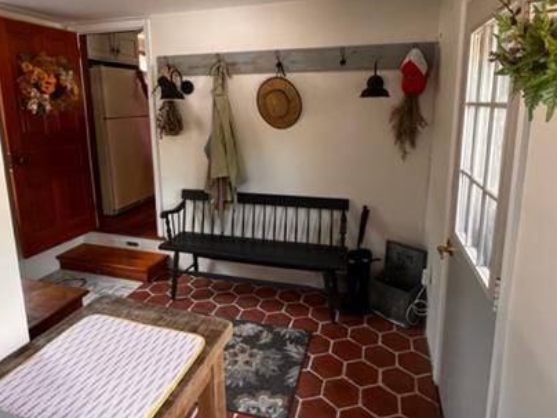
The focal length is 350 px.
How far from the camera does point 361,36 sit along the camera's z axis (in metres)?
2.46

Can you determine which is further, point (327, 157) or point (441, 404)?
point (327, 157)

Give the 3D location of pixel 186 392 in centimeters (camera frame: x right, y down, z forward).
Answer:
(-23, 45, 95)

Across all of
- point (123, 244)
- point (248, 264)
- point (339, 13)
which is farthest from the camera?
point (123, 244)

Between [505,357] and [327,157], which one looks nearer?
[505,357]

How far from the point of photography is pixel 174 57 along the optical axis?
2.85 meters

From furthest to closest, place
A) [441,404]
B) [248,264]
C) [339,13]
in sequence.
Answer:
[248,264] → [339,13] → [441,404]

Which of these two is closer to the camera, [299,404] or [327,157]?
[299,404]

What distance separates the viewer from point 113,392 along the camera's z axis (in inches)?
35.9

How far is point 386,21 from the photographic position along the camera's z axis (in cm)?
238

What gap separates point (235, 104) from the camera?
2842mm

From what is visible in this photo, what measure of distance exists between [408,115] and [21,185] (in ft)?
10.1

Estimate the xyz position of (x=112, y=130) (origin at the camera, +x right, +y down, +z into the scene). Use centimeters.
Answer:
(-189, -91, 385)

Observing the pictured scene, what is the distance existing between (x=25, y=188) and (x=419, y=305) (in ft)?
10.5

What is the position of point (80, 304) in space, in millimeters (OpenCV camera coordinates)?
(-931, 430, 1695)

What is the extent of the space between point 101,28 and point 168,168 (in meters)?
1.45

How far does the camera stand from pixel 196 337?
3.65ft

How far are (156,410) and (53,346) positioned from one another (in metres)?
0.43

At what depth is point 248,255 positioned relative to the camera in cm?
269

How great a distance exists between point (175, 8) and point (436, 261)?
8.88 feet

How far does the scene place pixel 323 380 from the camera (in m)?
2.17

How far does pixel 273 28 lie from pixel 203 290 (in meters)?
2.26

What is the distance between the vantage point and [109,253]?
3.47 meters
